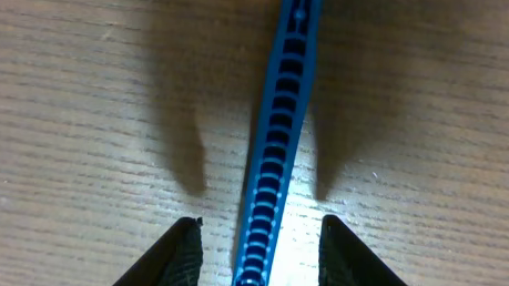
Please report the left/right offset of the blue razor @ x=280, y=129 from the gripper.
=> 0.8 centimeters right
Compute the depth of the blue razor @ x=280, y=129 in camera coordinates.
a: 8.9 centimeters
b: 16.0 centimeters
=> a
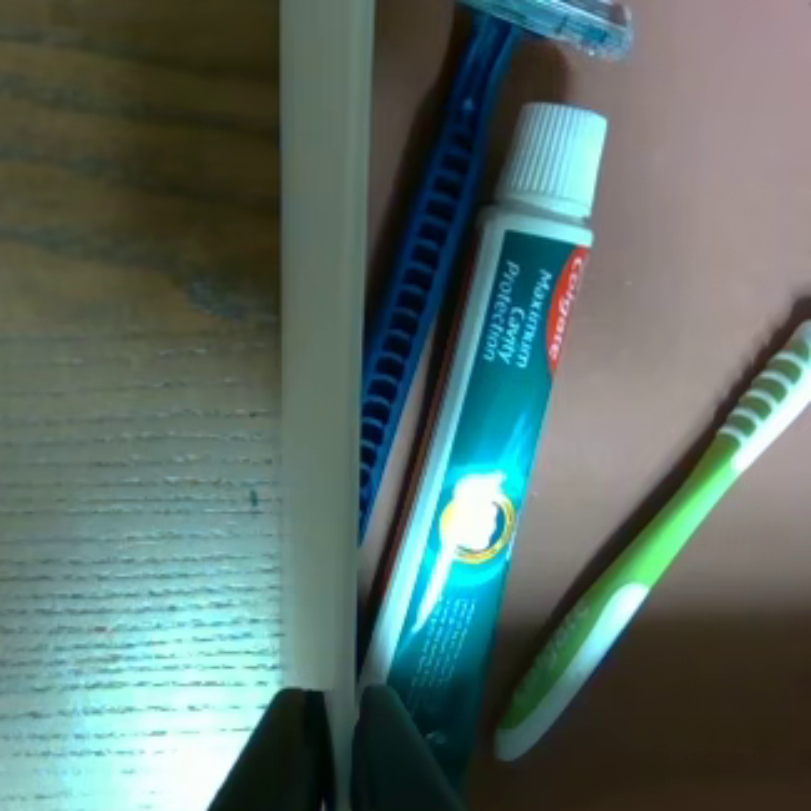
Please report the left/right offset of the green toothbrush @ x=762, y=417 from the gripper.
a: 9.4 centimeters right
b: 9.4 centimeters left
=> a
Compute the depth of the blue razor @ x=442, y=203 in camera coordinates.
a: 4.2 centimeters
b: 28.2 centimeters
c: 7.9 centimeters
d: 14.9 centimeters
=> d
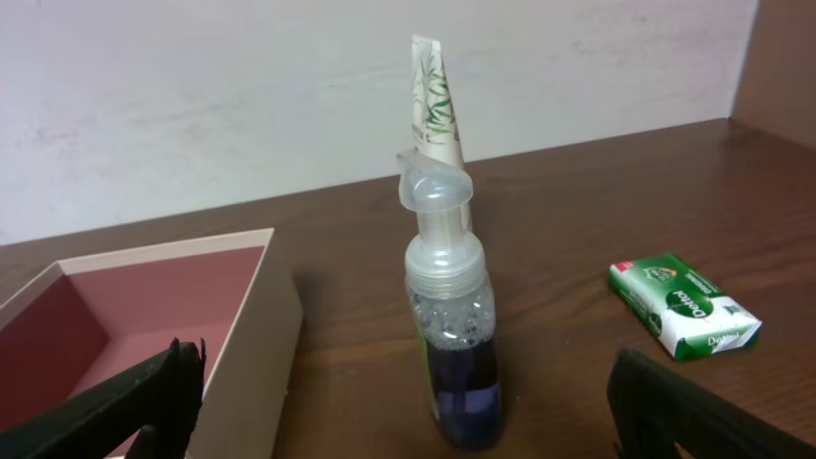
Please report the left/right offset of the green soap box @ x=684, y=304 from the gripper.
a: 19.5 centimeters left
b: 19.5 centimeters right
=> b
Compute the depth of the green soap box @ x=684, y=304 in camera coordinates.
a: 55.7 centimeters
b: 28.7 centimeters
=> b
